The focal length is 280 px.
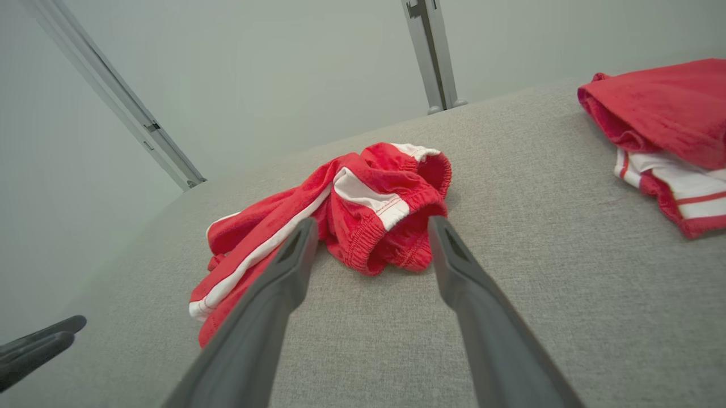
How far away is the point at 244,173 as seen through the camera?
0.55 metres

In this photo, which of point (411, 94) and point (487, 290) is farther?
point (411, 94)

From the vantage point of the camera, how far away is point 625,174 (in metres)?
0.19

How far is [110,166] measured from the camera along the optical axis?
33.21 inches

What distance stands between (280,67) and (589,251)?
2.824 feet

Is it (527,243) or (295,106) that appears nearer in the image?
(527,243)

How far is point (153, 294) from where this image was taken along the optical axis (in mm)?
343

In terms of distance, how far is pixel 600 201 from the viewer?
19.9 cm

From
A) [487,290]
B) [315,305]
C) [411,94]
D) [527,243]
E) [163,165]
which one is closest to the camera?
[487,290]

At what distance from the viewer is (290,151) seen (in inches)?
39.18

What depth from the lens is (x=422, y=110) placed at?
2.650 ft

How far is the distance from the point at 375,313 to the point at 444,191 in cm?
11.5

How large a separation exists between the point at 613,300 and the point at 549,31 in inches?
27.52

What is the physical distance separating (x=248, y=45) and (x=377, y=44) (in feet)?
1.23

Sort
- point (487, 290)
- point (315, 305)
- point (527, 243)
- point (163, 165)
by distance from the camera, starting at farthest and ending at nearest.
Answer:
point (163, 165) > point (315, 305) > point (527, 243) > point (487, 290)

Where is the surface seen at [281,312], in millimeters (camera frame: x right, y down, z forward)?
(-22, 29, 75)

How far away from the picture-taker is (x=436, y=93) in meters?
0.78

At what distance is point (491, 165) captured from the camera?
0.898 ft

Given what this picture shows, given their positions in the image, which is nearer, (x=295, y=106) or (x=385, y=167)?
(x=385, y=167)

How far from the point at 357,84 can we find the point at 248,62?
33.5 cm

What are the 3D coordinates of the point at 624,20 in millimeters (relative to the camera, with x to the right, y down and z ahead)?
(564, -394, 567)

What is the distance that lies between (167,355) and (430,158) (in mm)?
308

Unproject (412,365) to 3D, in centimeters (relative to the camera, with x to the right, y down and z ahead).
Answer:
(3.1, 10.1, 17.4)
